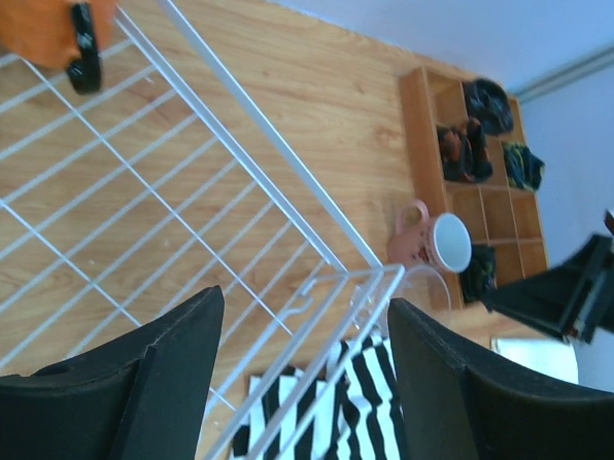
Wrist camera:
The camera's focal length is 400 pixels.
**Q: lateral offset of the dish rack @ 120,201 from the end effector's fingertips. [cm]**
left: 16.9 centimetres

**Before grasping the orange mug @ 54,33, should you move the gripper right? Return a boolean.**
false

**Estimate how much forward motion is left before the fingertips come level with the dish rack @ 120,201. [cm]**
17.7 centimetres

**Project the fingertip-to-orange mug @ 54,33 vector onto the approach axis: how long is it, in cm?**
19.9 centimetres

